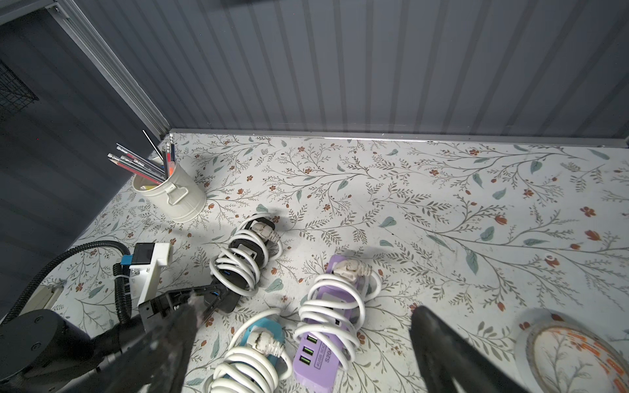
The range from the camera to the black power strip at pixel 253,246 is 37.1cm.
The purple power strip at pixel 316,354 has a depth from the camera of 25.5cm.
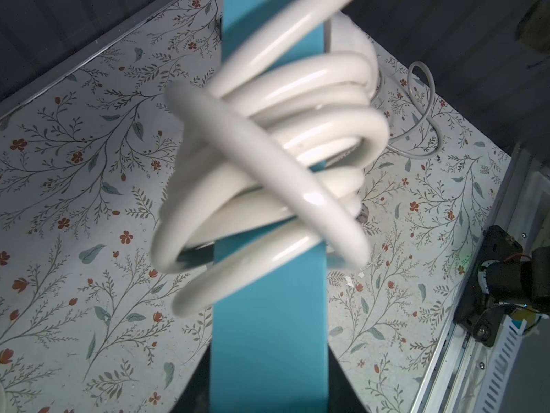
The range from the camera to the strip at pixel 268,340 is 6.0cm.
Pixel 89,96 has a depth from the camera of 34.5cm.
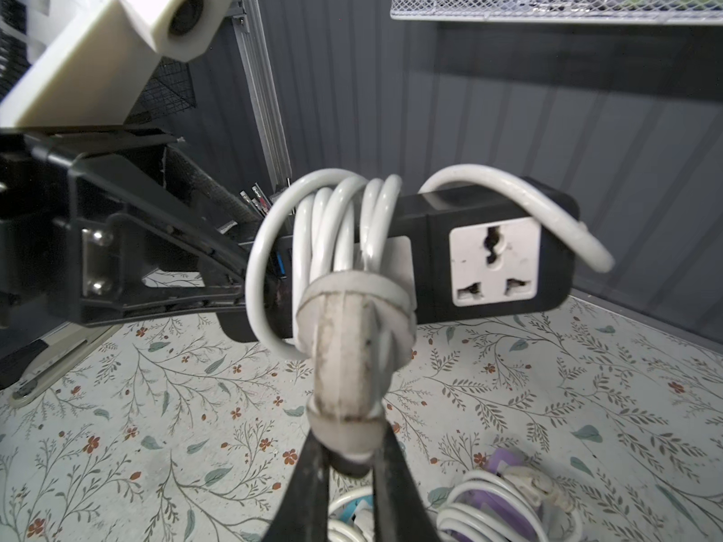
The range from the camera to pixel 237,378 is 42.9cm.
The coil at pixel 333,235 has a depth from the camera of 10.5cm.
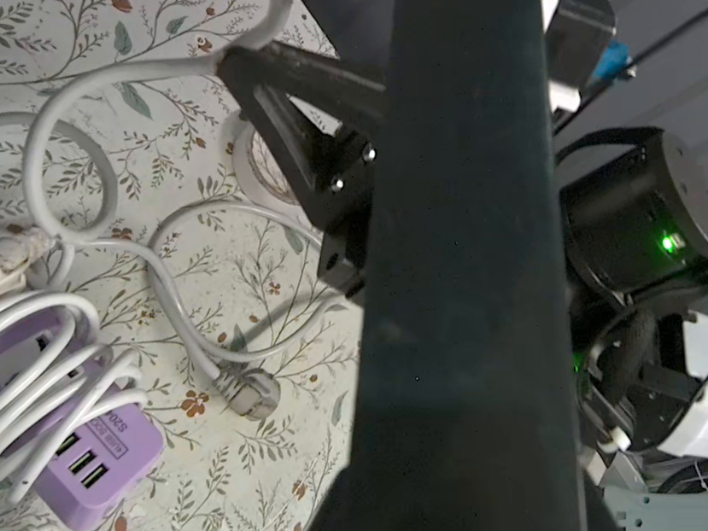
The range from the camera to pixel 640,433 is 30.9cm.
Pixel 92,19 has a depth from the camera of 49.6cm.
